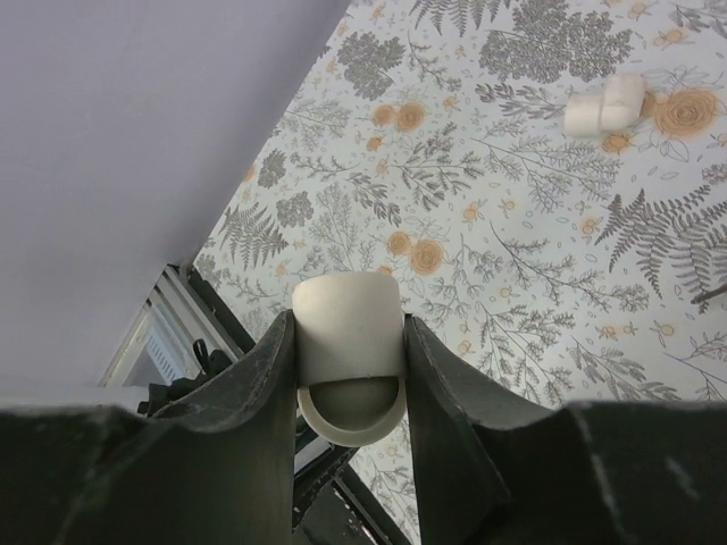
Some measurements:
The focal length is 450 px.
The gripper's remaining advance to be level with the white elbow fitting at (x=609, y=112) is 27 centimetres.
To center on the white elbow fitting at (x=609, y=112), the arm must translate right.
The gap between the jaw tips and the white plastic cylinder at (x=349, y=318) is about 2 centimetres.
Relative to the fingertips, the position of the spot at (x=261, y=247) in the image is higher.
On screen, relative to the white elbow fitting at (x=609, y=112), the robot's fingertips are lower.
